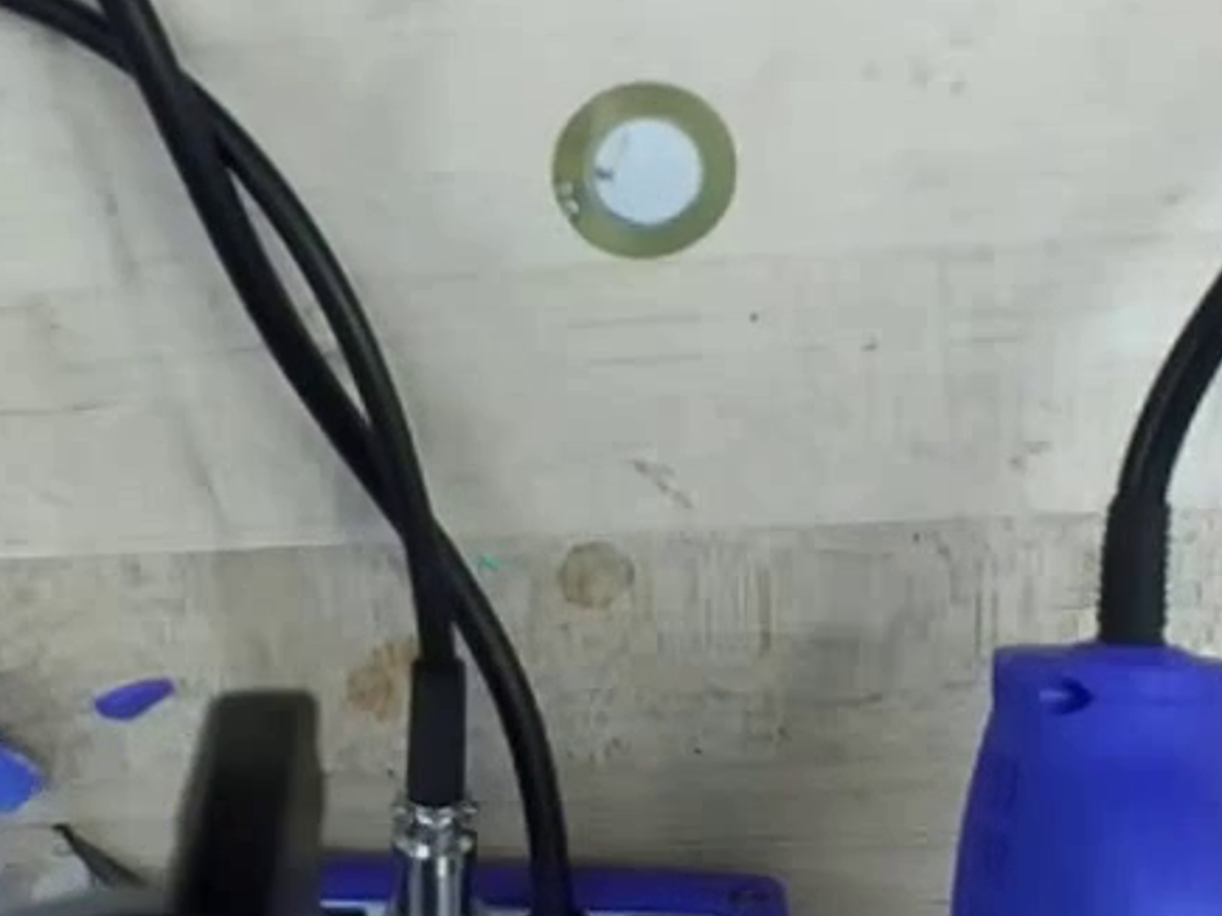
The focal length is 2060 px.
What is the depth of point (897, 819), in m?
0.360
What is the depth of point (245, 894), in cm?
12.5
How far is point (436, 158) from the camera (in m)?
0.304
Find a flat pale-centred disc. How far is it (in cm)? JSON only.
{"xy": [647, 172], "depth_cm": 30.4}
